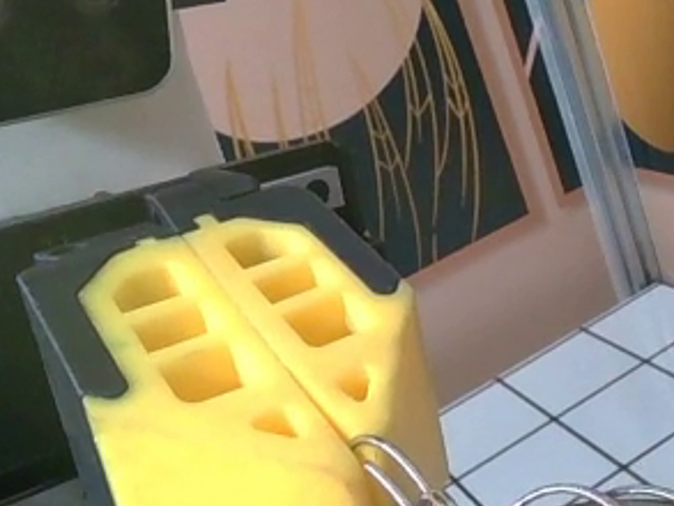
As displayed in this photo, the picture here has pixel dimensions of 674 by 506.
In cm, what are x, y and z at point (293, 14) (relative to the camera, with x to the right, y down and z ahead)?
(-3.6, -20.3, 78.7)

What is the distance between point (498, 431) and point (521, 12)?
391 millimetres

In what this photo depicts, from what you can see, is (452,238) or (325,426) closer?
(325,426)

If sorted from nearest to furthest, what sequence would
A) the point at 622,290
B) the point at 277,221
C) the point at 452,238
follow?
1. the point at 277,221
2. the point at 452,238
3. the point at 622,290

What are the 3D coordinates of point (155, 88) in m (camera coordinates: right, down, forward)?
(-0.034, -0.031, 0.179)

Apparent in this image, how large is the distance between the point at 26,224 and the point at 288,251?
47 millimetres

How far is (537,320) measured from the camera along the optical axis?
3.032 feet

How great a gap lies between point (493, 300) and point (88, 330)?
0.79m

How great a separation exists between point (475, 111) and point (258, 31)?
217 mm

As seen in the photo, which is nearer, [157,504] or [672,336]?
[157,504]

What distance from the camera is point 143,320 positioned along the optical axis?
138 millimetres

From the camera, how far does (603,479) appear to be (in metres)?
0.66

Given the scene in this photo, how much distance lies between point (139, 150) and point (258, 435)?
8.4cm

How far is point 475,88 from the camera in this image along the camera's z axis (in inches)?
33.50

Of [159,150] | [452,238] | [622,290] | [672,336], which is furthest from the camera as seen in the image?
[622,290]

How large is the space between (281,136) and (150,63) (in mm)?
634

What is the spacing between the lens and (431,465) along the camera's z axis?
12.6cm

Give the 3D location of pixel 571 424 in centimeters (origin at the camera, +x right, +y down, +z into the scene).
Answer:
(19.5, 14.3, 73.7)

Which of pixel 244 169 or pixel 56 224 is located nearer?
pixel 56 224

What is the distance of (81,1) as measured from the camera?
0.16 metres

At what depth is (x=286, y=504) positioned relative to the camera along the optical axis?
4.44 inches

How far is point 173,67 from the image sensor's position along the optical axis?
0.18m

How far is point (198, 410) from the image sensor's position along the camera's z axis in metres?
0.12
